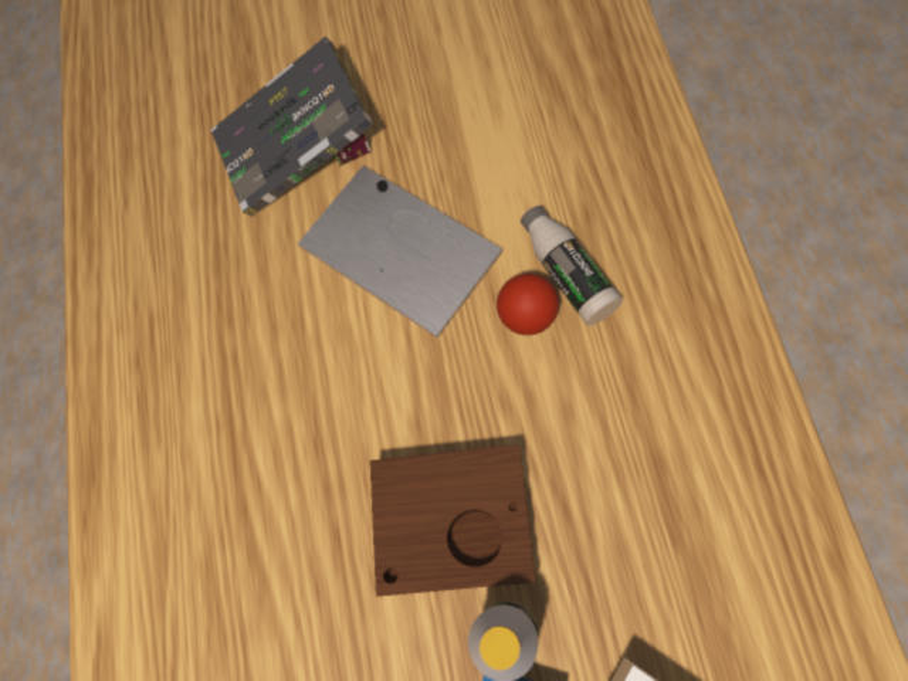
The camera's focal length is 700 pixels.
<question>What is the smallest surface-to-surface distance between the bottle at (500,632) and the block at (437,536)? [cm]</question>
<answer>1.5 cm</answer>
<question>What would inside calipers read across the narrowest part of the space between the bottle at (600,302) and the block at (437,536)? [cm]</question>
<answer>15.1 cm</answer>
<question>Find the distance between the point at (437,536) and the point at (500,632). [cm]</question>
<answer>15.2 cm</answer>
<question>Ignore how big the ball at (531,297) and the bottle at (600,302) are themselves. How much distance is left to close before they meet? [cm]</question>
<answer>0.9 cm</answer>
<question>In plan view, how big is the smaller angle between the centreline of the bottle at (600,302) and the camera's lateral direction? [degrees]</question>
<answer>59°</answer>
